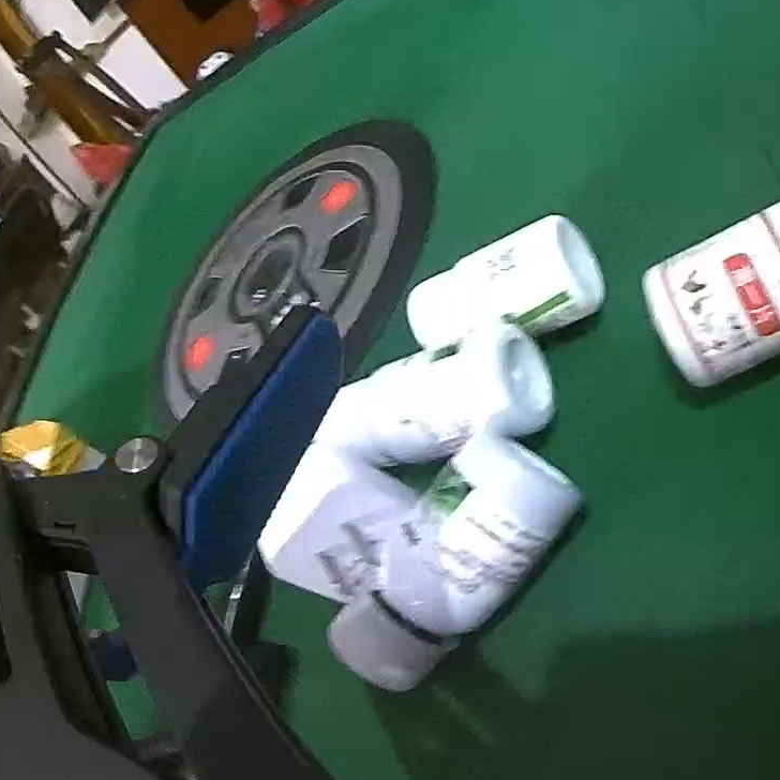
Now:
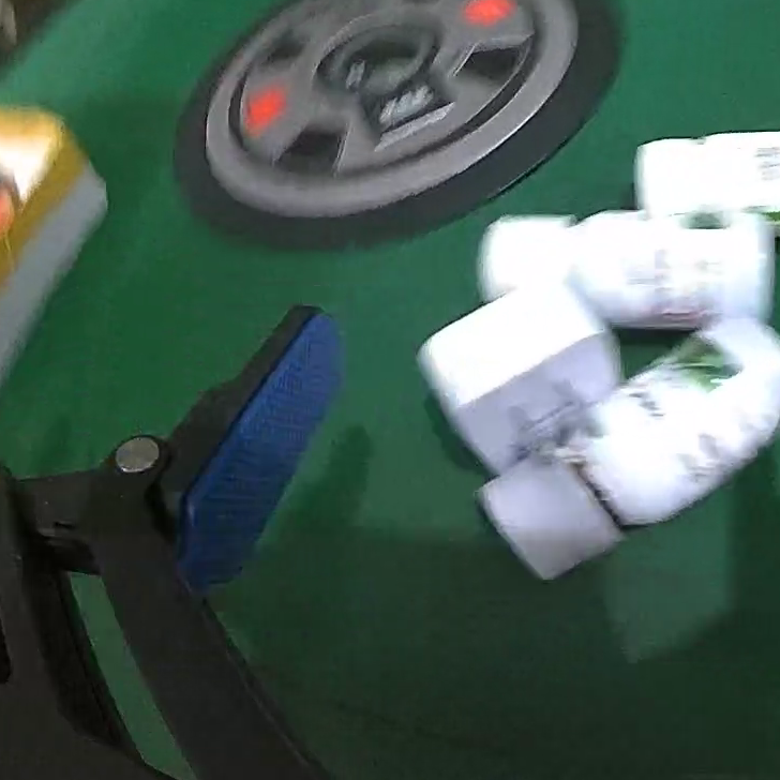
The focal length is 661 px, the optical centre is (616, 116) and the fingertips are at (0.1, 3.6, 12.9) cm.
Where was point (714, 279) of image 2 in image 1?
[464, 401]
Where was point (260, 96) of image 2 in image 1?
[194, 348]
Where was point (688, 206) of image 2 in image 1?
[446, 336]
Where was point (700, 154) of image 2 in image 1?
[450, 283]
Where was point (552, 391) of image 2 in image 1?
[346, 536]
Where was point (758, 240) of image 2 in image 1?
[488, 353]
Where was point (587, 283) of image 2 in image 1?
[378, 434]
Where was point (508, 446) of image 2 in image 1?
[331, 587]
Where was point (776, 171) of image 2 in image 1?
[512, 274]
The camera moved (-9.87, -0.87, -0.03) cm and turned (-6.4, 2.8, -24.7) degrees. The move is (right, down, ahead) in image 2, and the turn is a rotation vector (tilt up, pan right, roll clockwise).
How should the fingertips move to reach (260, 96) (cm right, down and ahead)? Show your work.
Same point in image 1: (194, 348)
Lens distortion: too large to triangulate
Depth by eye ≈ 29.4 cm
Right of the camera ≈ -17.7 cm
Down from the camera ≈ -1.0 cm
From the fingertips = (right, down, depth) − fingertips = (-17.7, -1.0, 29.4) − (0.1, 3.6, 12.9) = (-17.8, -4.6, 16.5) cm
Between the fingers? no
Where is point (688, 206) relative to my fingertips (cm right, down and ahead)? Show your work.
Same point in image 1: (446, 336)
Lens distortion: significant, but it mostly cancels in the depth
Without the rotation = (446, 336) rotated by (6.4, -2.8, 24.7) degrees = (356, 166)
Shift in x = 356 − 688 = -332 px
Pixels from centre = 356 − 616 = -260 px
Depth = (focal length × move right − pixels from centre × move ahead) ÷ shift = (661 × (-9.87) − (-260) × (-0.03)) ÷ (-332) = (-6524.07 − 7.8) ÷ (-332) = -6531.87 ÷ (-332) = 19.7 cm
Right of the camera = (x − centre x) × depth ÷ focal length = (688 − 616) × 19.7 ÷ 661 = 2.1 cm
Down from the camera = (y − centre y) × depth ÷ focal length = (206 − 116) × 19.7 ÷ 661 = 2.7 cm
From the fingertips = (right, down, depth) − fingertips = (2.1, 2.7, 19.7) − (0.1, 3.6, 12.9) = (2.0, -0.9, 6.8) cm
Between the fingers? no
